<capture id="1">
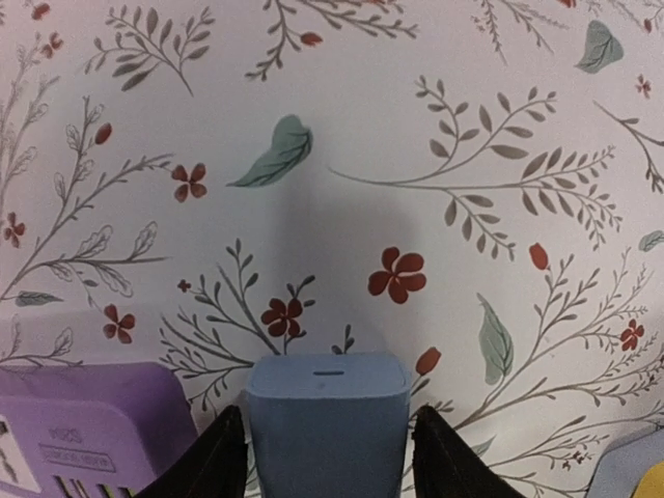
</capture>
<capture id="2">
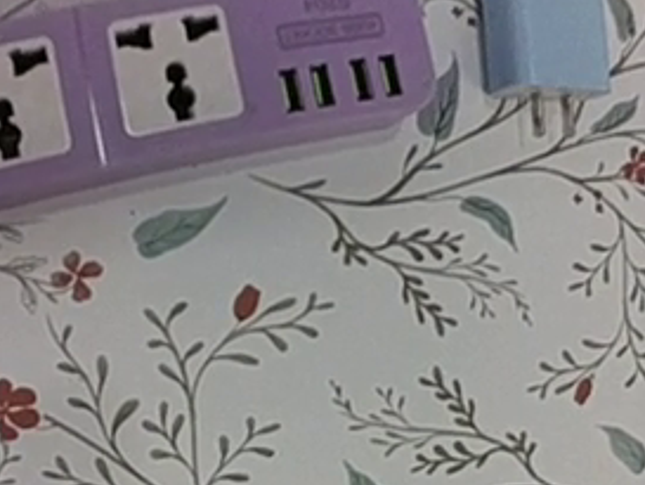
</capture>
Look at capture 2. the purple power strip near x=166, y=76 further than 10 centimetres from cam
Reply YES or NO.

YES

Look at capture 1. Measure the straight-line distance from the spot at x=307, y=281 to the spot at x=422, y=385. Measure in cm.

Approximately 5.0 centimetres

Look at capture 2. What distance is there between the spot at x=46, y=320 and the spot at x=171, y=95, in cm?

Approximately 7.8 centimetres

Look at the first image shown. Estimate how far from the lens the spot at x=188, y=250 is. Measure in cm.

Approximately 10.2 centimetres

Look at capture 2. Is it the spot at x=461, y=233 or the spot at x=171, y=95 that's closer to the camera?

The spot at x=171, y=95

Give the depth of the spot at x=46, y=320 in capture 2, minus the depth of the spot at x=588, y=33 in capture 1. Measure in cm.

14.2 centimetres

